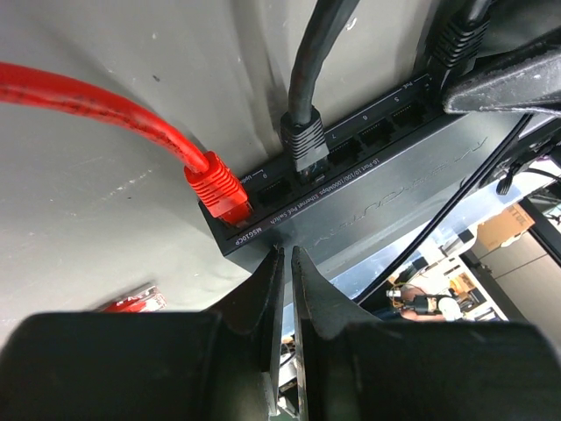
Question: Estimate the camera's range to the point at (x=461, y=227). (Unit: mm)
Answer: 691 mm

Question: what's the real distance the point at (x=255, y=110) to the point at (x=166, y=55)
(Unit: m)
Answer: 0.034 m

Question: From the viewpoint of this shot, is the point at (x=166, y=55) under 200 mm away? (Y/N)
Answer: Y

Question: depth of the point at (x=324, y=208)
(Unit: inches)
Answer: 5.2 in

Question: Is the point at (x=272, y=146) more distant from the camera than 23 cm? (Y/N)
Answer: N

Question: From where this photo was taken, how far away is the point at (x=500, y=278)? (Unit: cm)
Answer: 423.2 cm

